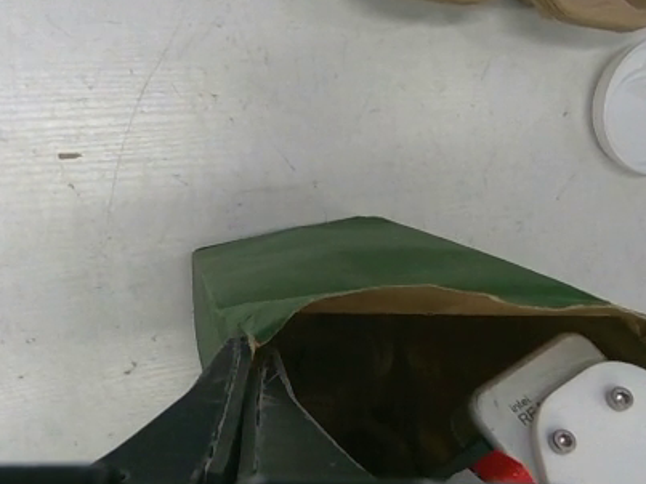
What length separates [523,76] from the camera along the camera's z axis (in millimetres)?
434

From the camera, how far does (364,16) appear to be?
1.304 feet

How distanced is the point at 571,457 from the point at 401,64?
310 millimetres

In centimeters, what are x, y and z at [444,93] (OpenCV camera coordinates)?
(7.7, -9.5, 41.8)

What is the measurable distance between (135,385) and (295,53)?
0.224 meters

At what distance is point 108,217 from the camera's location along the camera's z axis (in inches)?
14.22

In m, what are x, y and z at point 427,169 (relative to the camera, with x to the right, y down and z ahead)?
(0.067, -0.047, 0.420)

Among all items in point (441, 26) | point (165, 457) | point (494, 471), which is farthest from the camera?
point (441, 26)

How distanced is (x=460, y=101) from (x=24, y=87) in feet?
0.873

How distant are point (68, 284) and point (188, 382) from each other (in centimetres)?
9.4

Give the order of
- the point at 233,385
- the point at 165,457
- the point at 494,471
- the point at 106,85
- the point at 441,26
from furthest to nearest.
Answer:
the point at 441,26 → the point at 106,85 → the point at 494,471 → the point at 233,385 → the point at 165,457

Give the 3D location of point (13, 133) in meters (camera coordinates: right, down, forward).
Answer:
(-0.172, -0.061, 0.342)

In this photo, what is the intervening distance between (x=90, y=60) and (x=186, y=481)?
0.331 metres

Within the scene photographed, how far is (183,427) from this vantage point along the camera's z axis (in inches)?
3.54

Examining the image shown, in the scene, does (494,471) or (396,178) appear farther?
(396,178)

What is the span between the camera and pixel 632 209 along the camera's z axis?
47.1cm

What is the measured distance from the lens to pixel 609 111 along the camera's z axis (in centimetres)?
44.5

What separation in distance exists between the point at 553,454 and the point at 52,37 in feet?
1.074

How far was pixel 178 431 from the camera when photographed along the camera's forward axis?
0.088m

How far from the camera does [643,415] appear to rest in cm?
14.8

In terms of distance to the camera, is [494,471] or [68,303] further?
[68,303]

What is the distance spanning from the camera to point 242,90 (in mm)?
379
